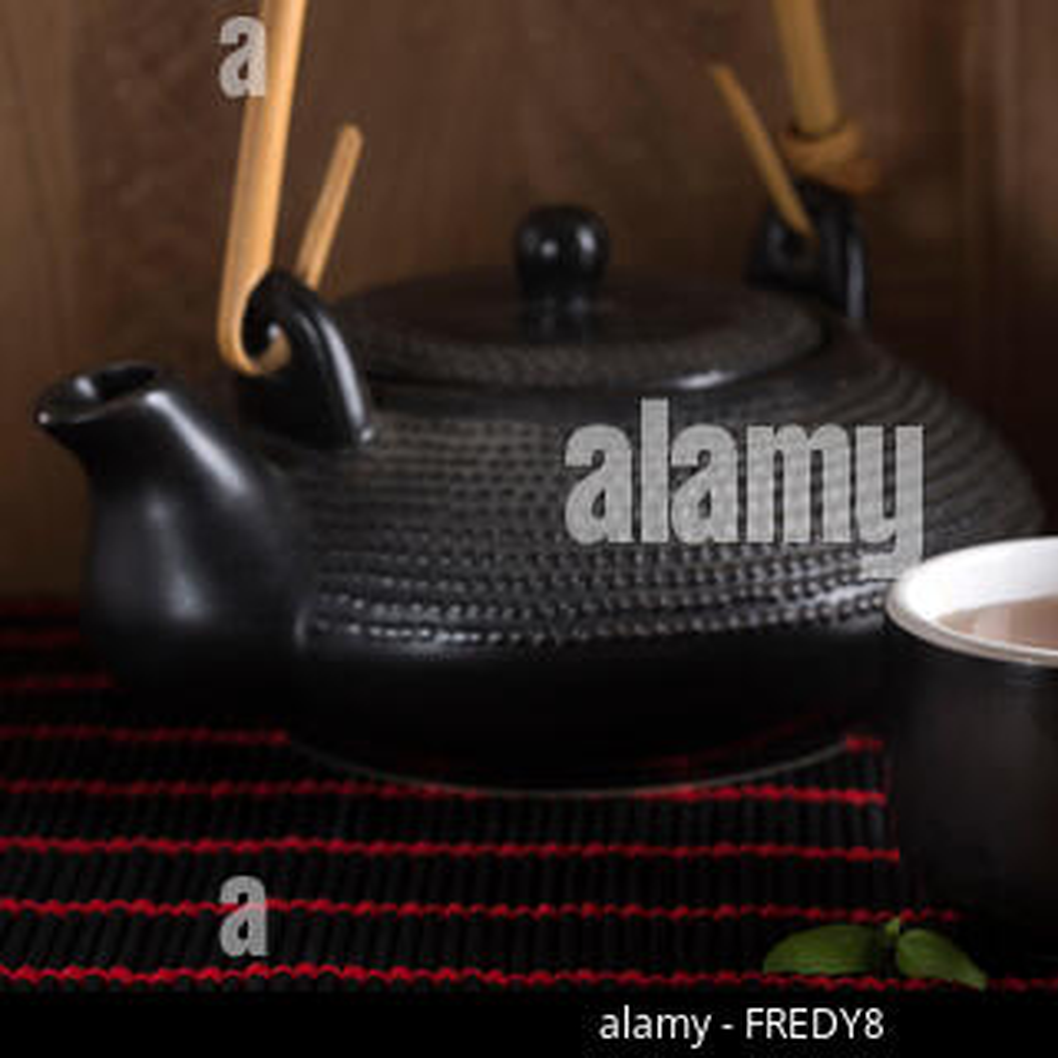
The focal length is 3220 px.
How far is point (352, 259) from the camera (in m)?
0.741
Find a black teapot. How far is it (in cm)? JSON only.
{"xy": [474, 507], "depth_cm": 60.1}
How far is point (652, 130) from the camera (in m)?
0.741
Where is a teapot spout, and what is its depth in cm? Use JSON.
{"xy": [176, 530], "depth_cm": 59.3}
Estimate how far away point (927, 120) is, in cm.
74.4
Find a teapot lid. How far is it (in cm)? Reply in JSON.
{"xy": [570, 322], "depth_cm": 64.2}
